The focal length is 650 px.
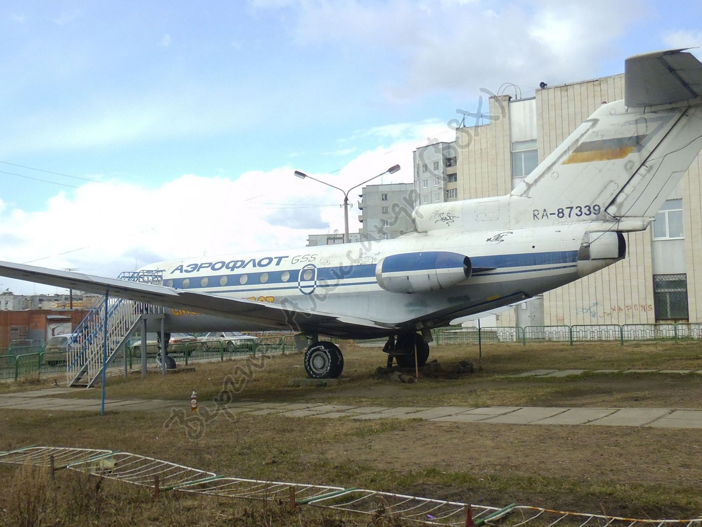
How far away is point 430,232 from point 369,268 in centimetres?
187

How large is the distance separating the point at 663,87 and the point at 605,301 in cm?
2336

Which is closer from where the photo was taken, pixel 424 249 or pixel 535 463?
pixel 535 463

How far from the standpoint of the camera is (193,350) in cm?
3169

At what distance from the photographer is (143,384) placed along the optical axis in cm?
2046

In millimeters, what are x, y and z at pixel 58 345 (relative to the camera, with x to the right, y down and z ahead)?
(-16727, 4667, 37019)

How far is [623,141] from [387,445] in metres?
9.19

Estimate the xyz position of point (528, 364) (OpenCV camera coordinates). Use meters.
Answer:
(5.49, 3.13, 20.40)

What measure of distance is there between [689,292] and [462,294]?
22602 millimetres

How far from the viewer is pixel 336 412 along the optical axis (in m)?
12.2

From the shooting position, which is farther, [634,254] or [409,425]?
[634,254]

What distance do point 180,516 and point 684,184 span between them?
112 ft

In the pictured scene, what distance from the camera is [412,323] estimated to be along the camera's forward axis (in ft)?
55.9

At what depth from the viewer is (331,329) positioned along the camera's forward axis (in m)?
17.8

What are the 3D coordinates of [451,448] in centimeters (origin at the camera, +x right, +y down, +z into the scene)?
(127, 233, 828)

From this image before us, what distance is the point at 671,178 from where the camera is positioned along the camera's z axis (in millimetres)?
13985

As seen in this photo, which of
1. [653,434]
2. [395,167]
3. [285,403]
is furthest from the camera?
[395,167]

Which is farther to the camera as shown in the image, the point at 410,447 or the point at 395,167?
the point at 395,167

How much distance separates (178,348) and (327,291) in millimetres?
18250

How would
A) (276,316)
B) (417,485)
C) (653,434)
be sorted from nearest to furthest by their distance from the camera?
(417,485), (653,434), (276,316)

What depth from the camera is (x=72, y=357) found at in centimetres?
2338

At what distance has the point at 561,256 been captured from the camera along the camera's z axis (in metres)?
14.6

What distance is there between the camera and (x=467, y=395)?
13.7 m
